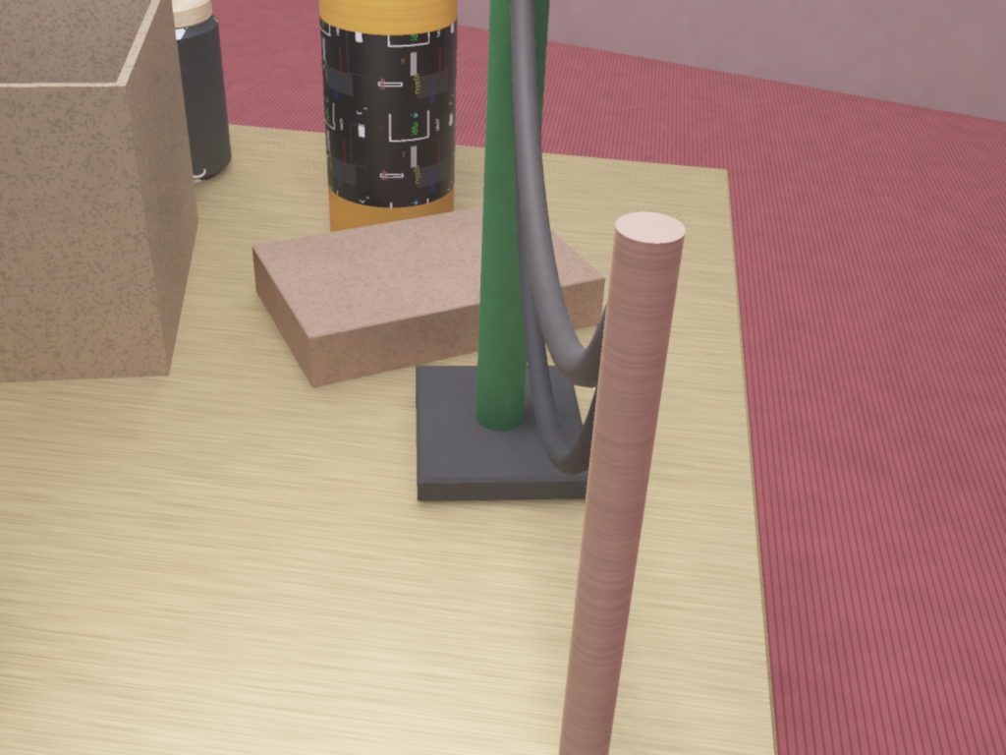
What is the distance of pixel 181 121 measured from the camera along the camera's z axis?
734 mm

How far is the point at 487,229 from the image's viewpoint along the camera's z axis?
1.715 ft

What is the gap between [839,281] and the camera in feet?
7.861

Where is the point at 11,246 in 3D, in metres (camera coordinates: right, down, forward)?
(-0.257, -0.068, 0.582)

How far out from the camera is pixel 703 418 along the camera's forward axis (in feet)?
2.052

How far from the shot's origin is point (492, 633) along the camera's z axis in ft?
1.590

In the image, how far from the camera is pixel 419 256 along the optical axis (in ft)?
2.293

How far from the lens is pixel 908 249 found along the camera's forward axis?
2.540 m

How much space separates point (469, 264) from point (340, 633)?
282mm

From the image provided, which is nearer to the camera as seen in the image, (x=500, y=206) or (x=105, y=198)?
(x=500, y=206)

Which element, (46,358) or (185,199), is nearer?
(46,358)

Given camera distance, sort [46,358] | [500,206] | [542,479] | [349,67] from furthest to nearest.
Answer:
1. [349,67]
2. [46,358]
3. [542,479]
4. [500,206]

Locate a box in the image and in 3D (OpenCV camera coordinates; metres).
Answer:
[393, 294], at (-0.065, -0.049, 0.657)

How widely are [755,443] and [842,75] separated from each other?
1907 mm

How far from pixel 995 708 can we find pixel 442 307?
45.01 inches

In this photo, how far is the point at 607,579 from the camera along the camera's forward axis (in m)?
0.262

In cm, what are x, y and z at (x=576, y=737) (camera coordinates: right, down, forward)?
(1.9, 9.6, 29.6)

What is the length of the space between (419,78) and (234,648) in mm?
383
